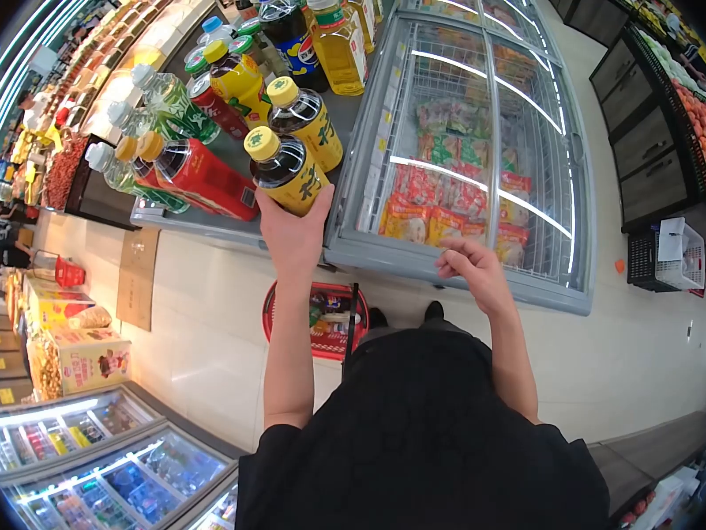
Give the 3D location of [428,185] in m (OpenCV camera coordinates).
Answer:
(0.325, -0.344, 1.102)

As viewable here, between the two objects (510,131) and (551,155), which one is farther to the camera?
(510,131)

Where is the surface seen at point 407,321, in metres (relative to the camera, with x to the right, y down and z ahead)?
(0.295, 0.303, 1.416)

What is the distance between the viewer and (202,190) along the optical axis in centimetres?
27.7

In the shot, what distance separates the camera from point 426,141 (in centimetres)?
123.7

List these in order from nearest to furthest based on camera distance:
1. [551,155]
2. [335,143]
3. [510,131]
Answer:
[335,143]
[551,155]
[510,131]

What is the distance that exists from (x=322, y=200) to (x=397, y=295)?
114.0 centimetres

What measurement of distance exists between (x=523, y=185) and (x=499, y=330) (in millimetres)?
968

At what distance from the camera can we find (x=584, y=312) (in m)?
0.58

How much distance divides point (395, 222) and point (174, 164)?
884mm

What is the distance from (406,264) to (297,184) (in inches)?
18.69

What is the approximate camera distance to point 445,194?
1.10 meters

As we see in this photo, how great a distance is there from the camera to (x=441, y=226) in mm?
1020

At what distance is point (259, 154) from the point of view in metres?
0.22

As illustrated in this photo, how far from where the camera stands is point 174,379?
160.4 cm

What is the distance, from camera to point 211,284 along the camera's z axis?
176.4 centimetres

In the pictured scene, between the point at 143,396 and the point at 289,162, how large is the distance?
2.36 m

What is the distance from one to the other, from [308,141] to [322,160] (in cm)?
5.5

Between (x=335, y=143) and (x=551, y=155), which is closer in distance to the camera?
(x=335, y=143)

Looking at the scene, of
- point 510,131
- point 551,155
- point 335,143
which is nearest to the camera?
point 335,143

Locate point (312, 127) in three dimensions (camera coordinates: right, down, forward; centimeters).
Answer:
(-4.6, -15.3, 27.3)

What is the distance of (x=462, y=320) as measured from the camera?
4.511 feet
